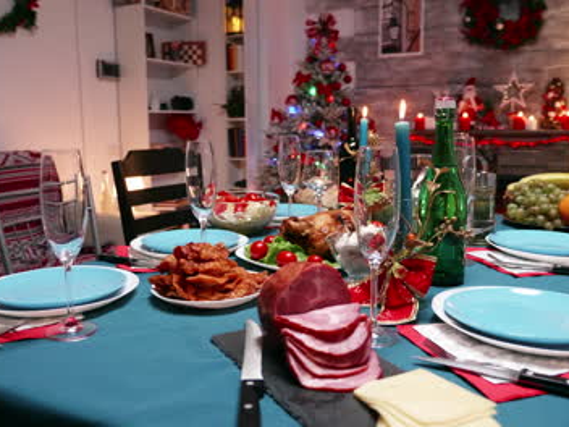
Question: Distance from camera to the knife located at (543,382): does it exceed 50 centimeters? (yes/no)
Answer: yes

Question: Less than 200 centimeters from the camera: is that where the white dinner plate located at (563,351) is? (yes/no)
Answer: yes

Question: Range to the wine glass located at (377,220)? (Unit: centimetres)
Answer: 91.0 centimeters

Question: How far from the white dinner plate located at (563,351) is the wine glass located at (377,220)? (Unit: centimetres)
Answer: 26.7 centimeters

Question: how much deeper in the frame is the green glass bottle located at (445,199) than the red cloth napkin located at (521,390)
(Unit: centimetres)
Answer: 41.5 centimeters

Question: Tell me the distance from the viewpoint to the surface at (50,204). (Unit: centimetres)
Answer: 97.8 centimeters

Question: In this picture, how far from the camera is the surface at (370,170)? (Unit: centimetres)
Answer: 92.7 centimeters

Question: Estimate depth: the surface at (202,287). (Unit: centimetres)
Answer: 106.5 centimeters

